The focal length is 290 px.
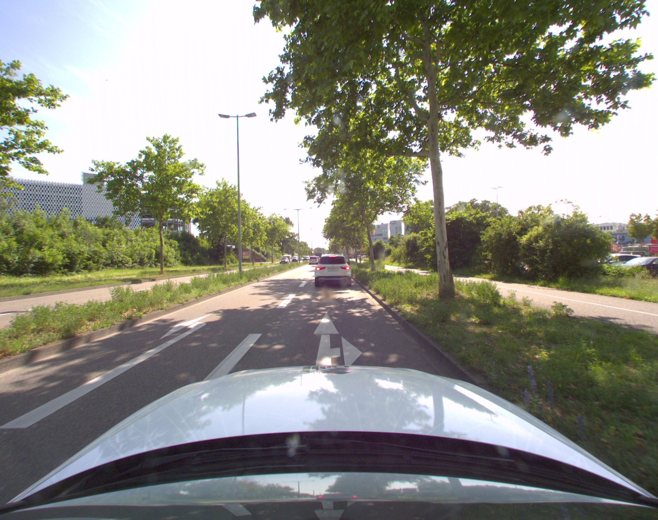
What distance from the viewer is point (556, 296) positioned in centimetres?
998

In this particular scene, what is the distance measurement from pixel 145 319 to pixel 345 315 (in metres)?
4.91

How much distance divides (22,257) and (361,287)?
28.2 metres

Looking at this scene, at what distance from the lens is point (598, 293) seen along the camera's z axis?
10.3 m

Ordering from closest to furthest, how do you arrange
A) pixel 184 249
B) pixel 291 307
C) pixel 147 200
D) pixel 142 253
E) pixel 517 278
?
pixel 291 307
pixel 517 278
pixel 147 200
pixel 142 253
pixel 184 249

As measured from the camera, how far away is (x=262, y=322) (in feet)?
21.9

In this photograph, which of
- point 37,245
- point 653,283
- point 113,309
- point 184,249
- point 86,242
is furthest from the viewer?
point 184,249

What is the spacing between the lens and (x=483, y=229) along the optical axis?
2230 cm

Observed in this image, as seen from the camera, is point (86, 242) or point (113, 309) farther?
point (86, 242)

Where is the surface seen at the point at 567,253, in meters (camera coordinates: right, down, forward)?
(10.52, -0.28, 13.07)

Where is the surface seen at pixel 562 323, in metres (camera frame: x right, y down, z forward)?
(4.78, 1.29, 6.06)

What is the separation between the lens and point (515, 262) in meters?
17.4

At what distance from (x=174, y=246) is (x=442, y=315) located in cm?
5314

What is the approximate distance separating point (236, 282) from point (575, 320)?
13.0 metres

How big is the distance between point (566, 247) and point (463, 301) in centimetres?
828

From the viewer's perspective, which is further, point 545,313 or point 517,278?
point 517,278

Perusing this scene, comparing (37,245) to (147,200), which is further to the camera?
(37,245)

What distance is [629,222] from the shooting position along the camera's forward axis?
35.1 meters

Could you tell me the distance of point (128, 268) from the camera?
34934mm

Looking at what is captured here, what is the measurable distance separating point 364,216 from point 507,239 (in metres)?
10.8

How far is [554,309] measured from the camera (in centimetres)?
695

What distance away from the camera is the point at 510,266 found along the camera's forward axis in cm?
1731

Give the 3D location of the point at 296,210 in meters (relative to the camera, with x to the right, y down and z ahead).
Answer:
(-5.96, -8.84, 51.73)
